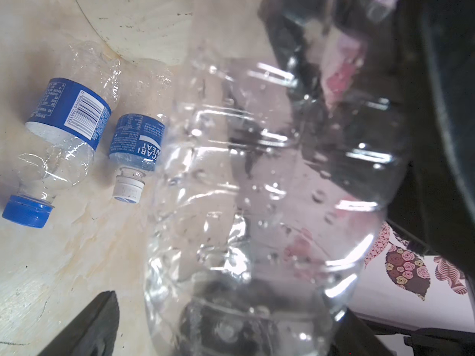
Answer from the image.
(1) How far away along the pointing direction is the blue-labelled bottle at (71, 114) from the gripper fingertips, in cm?
Solution: 14.4cm.
(2) need to line up on the blue-labelled bottle at (71, 114), how much each way
Report lengths in cm.
Solution: That's 11.3cm left and 2.4cm up.
